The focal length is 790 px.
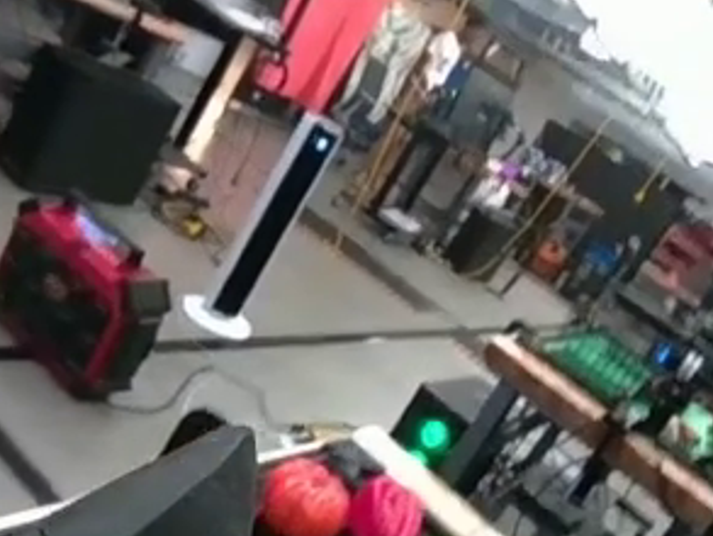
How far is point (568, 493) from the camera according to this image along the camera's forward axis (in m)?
2.668

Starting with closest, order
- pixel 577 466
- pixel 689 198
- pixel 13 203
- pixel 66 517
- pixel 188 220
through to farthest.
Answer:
pixel 66 517
pixel 577 466
pixel 13 203
pixel 188 220
pixel 689 198

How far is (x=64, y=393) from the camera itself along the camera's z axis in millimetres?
2295

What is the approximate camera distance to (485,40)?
558.3cm

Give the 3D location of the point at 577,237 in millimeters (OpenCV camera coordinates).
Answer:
(1555, -212, 5416)

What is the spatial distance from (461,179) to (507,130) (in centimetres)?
46.9

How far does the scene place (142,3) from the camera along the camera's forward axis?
375.1cm

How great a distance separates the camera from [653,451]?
1.686 metres

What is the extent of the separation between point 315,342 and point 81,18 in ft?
5.750

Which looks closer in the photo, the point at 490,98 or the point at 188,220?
the point at 188,220

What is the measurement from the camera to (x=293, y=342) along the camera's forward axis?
11.535 ft

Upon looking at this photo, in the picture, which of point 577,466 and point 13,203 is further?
point 13,203

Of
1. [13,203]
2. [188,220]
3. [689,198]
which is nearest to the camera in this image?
[13,203]

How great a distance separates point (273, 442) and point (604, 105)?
370.4 cm

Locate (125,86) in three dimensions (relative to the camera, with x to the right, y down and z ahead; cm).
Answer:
(-94.2, -74.3, 345.7)

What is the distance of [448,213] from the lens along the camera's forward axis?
5.708m

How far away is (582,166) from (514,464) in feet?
10.695

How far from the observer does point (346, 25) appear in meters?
5.188

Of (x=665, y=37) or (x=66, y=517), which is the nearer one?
(x=66, y=517)

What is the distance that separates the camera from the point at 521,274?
18.472 ft

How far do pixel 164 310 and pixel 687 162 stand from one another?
3.952 m

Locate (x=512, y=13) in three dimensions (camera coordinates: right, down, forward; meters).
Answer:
(1.090, -1.751, 5.502)

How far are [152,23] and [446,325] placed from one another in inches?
95.62
